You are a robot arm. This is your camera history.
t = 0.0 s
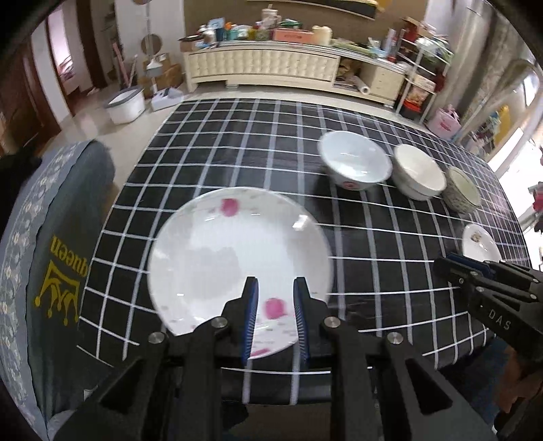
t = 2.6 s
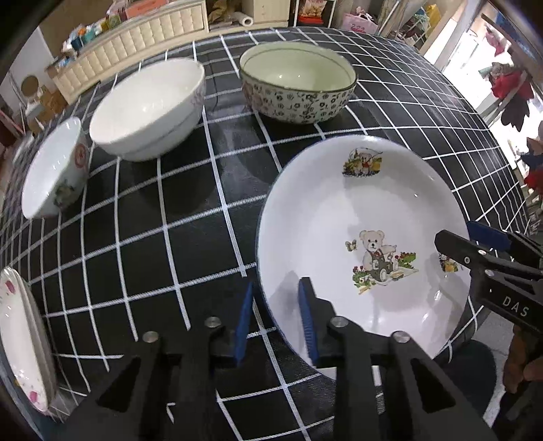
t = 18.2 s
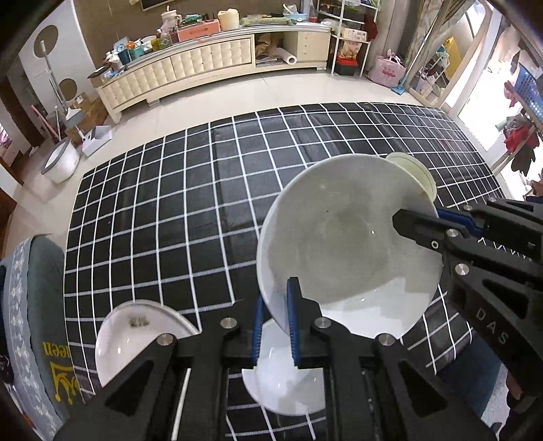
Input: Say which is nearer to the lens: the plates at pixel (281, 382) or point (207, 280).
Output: the plates at pixel (281, 382)
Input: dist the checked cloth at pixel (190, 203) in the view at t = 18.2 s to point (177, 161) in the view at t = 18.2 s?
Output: 10.3 cm
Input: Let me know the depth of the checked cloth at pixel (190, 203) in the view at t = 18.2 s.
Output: 30.4 cm
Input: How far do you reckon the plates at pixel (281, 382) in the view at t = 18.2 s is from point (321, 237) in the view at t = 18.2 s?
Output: 17.6 cm
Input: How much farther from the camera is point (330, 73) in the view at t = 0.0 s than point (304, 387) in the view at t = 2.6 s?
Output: 110.9 cm
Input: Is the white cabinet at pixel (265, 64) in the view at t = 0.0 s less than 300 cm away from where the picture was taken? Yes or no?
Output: yes
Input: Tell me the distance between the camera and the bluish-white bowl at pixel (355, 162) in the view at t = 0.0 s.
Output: 32.4 cm
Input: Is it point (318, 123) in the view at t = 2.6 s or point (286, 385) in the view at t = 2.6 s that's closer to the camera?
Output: point (286, 385) in the view at t = 2.6 s
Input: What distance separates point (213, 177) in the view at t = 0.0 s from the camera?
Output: 30.7 cm
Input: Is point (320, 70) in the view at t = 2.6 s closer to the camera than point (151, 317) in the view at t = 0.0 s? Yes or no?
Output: yes
